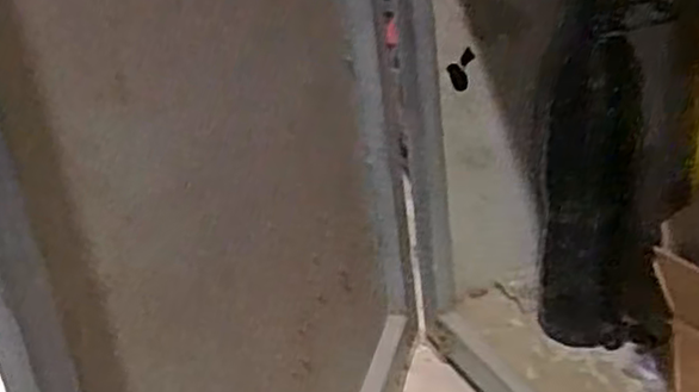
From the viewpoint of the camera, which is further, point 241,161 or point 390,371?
point 390,371

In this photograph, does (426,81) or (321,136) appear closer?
(321,136)

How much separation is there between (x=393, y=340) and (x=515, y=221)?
169 mm

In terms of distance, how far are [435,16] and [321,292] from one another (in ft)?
0.904

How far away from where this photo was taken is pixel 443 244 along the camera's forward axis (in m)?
0.883

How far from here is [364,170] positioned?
2.483 ft

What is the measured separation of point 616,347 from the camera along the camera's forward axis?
0.802 metres

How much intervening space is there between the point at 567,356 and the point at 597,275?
84 millimetres

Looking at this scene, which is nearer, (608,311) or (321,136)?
(321,136)

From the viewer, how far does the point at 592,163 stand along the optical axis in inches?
32.35

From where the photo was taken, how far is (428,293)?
90.4 cm

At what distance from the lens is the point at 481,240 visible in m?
0.873

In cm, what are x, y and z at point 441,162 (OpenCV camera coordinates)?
(9.0, -3.3, 85.1)

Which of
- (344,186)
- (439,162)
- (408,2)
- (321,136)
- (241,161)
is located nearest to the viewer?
(241,161)

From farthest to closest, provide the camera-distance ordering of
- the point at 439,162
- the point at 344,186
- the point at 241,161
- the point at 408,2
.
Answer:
the point at 439,162 > the point at 408,2 > the point at 344,186 > the point at 241,161

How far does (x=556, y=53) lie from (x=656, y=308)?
0.809ft

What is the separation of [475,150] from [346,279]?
21.2 centimetres

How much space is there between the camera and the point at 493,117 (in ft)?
2.693

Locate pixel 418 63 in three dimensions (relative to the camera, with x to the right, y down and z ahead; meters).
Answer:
(0.062, -0.120, 0.791)

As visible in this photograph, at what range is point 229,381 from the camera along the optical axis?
1.677 feet

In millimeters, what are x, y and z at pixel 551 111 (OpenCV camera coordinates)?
(185, -78, 806)

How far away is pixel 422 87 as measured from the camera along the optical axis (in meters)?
0.806

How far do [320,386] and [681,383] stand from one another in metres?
0.290
